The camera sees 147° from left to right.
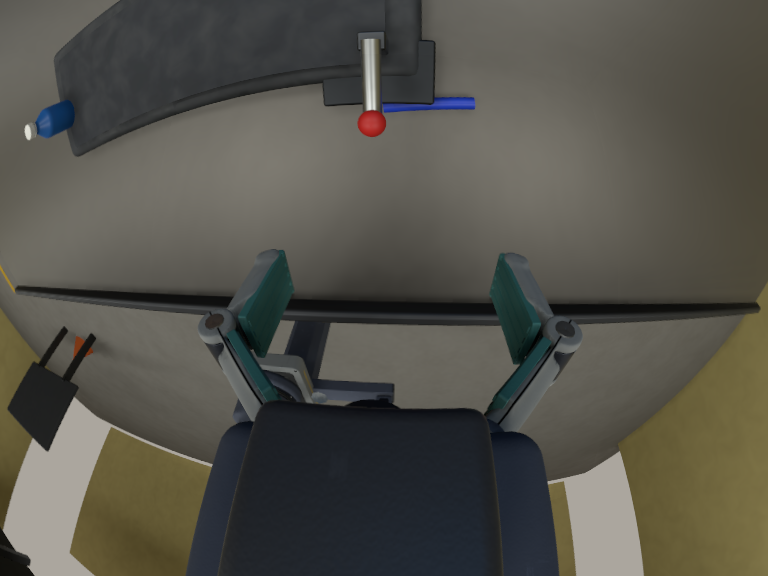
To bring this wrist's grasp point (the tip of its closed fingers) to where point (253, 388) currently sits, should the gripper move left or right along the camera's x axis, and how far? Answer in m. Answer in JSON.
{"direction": "left", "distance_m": 0.040}

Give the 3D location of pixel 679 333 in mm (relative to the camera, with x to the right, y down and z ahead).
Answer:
(2845, 438, 1840)

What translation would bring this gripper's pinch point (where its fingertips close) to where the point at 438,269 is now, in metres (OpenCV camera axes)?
(0.086, -0.022, 0.344)

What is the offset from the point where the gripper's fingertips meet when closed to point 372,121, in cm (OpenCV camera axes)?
(-1.3, -13.6, 9.4)

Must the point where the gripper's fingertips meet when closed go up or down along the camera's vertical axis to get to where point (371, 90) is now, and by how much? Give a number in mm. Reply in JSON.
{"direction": "up", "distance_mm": 165}

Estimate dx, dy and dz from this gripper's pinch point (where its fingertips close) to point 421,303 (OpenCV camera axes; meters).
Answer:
(0.062, 0.035, 0.382)

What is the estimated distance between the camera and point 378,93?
0.23 metres

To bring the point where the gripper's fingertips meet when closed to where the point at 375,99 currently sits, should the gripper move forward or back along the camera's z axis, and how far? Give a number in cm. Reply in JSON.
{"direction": "forward", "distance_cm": 9.2}

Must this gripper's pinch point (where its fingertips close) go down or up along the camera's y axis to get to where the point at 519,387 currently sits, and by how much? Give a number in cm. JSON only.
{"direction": "down", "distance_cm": 3.6}

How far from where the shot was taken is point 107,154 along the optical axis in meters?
0.34

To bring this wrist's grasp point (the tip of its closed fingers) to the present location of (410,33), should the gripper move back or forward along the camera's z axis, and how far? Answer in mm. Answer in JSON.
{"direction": "forward", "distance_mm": 101}

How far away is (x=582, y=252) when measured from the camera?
436 millimetres

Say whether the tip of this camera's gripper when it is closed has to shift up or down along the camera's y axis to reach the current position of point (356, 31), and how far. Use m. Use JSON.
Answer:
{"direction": "up", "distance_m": 0.264}

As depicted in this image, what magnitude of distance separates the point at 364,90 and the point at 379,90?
1.3cm

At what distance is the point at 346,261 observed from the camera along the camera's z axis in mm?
480

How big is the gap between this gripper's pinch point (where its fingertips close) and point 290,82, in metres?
0.29

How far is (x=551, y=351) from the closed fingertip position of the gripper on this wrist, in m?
0.08

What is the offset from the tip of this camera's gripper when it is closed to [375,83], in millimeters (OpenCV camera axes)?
(-11, -171, 82)

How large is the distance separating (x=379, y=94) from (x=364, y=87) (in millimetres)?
15

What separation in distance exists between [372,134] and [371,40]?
0.289 ft
